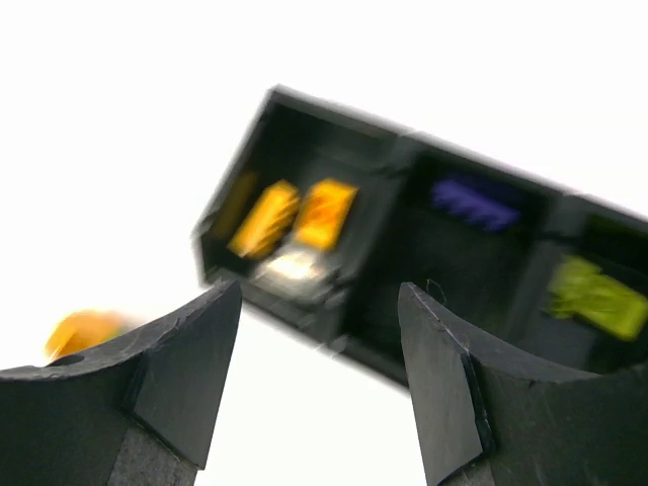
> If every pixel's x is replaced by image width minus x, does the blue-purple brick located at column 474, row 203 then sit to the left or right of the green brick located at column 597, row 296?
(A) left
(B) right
B
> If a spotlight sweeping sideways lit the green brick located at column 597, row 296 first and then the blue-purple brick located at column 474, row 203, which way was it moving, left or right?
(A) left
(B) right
A
